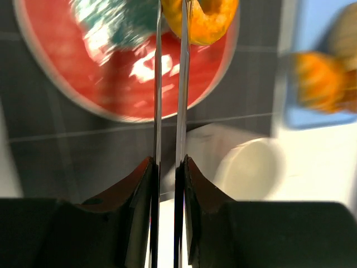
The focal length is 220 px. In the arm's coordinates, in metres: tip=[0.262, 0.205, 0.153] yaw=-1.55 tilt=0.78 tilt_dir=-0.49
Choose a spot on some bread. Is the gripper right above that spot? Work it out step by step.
Bread: at (209, 19)
Spot straight below the gripper: (126, 128)
Offset right in the image: about 0.058 m
Offset up in the image: about 0.108 m
Image right, in the arm's axes = (cos(yaw), sin(yaw)) = (cos(-1.55), sin(-1.55)) = (0.021, -1.000)
Image up, in the arm's axes = (-sin(yaw), cos(yaw)) = (1.000, 0.021)
Move = offset right * image right + offset up * image up = 0.058 * (0.021, -1.000) + 0.108 * (1.000, 0.021) = (0.109, -0.056) m
Target = tip + move = (0.262, 0.205) + (0.109, -0.056) = (0.371, 0.149) m
Distance to move = sqrt(0.109^2 + (-0.056)^2) = 0.123 m
Lined up (within 0.02 m)? 0.123 >= 0.02, so no
